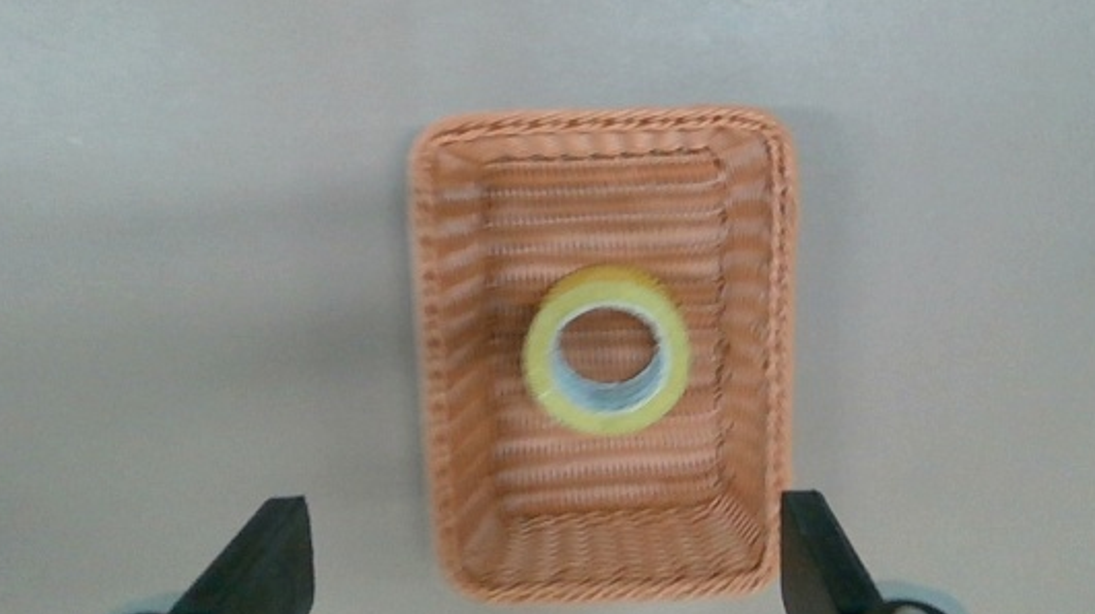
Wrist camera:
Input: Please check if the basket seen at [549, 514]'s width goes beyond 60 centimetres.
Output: no
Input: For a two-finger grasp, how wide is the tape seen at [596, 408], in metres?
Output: 0.115 metres
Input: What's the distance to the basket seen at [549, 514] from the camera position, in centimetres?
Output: 61.3 centimetres
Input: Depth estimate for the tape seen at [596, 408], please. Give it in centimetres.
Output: 56.6 centimetres
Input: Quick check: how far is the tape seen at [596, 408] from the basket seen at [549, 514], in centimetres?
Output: 11.0 centimetres
